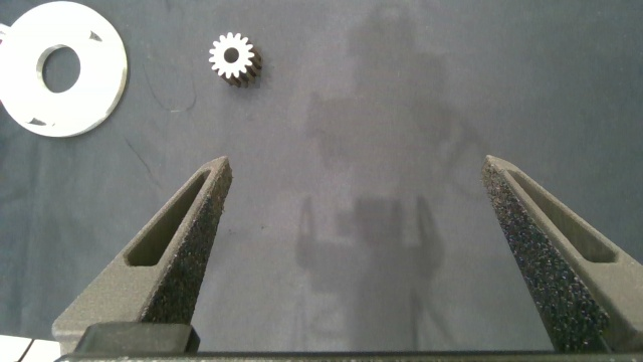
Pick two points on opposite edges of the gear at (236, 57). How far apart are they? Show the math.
True size ≈ 4.0 cm
Edges: (219, 75), (250, 44)
Apparent size = √((250 − 219)² + (75 − 44)²) = 44 px
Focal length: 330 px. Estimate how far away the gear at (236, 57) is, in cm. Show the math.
Distance from the camera = focal length × true size / apparent size = 330 × 4.0 / 44 = 30.0 cm
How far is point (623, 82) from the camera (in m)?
0.283
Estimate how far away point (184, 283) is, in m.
0.085
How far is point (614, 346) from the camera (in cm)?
6.6
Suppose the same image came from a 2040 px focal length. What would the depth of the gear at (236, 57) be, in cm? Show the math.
Distance from the camera = focal length × true size / apparent size = 2040 × 4.0 / 44 = 185.5 cm
